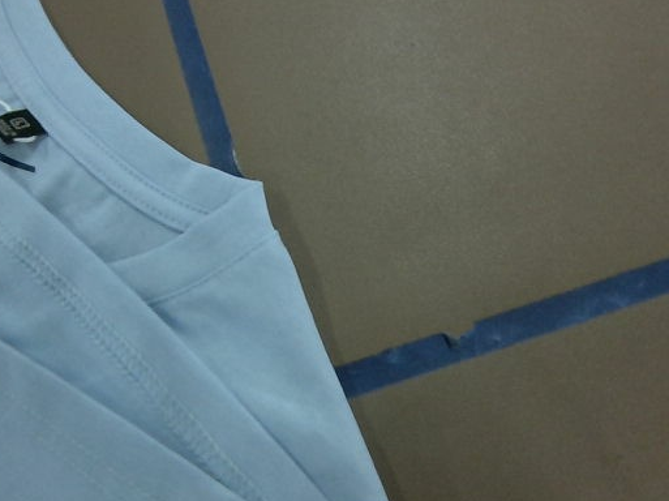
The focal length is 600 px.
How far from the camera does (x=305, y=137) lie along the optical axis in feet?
0.692

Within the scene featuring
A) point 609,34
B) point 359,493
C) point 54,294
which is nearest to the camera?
point 359,493

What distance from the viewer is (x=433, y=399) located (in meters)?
0.176

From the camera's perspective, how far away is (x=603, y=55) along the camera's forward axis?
8.49 inches

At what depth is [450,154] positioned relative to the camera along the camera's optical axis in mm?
205

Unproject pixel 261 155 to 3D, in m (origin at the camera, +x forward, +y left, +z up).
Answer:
(0.209, 0.026, 0.033)

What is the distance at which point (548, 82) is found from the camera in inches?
8.38

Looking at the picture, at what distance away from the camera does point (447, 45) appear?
221 mm

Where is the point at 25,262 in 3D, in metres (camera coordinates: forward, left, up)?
(0.197, 0.103, -0.004)

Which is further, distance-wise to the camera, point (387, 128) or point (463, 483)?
point (387, 128)

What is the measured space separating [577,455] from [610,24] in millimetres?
152

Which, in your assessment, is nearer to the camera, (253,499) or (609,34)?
(253,499)

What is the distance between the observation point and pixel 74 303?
0.191 m

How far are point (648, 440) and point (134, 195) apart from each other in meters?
0.174

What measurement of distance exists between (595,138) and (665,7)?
0.209ft

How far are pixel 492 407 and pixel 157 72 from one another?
0.166 m

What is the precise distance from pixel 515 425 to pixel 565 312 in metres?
0.038

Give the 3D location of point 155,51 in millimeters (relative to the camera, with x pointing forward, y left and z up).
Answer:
(228, 68, 76)

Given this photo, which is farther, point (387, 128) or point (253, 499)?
point (387, 128)

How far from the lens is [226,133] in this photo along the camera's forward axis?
0.213 meters

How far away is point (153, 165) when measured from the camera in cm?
20.9

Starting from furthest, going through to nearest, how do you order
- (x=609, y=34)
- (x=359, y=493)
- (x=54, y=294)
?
(x=609, y=34)
(x=54, y=294)
(x=359, y=493)

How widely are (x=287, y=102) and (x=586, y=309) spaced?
0.121 metres
